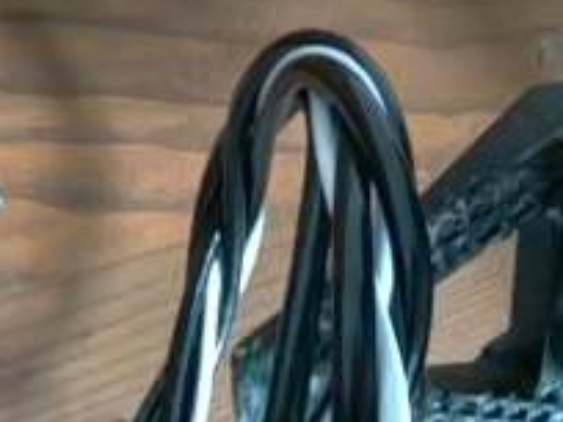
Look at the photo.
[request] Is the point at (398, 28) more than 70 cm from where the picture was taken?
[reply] No.
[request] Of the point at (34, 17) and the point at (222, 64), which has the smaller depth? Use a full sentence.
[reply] Of the two, the point at (34, 17) and the point at (222, 64), the one nearest the camera is the point at (34, 17).
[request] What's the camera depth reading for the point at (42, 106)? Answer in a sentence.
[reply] The distance from the camera to the point at (42, 106) comes out to 22.8 cm.
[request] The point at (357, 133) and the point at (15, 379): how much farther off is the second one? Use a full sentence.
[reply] Depth-wise, the point at (15, 379) exceeds the point at (357, 133) by 11.7 cm.
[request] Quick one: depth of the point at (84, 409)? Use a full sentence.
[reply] The camera is separated from the point at (84, 409) by 23.2 cm.
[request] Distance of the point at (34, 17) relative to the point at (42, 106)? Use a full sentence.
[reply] The vector from the point at (42, 106) to the point at (34, 17) has a length of 2.1 cm.
